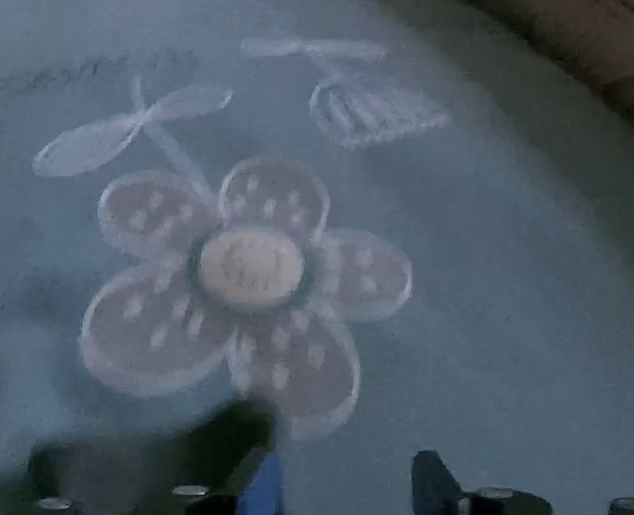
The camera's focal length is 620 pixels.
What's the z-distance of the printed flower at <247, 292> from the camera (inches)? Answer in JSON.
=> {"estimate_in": 11.3}
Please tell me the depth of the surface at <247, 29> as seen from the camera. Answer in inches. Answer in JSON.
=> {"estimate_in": 19.8}
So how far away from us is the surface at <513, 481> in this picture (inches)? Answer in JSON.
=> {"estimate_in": 9.5}
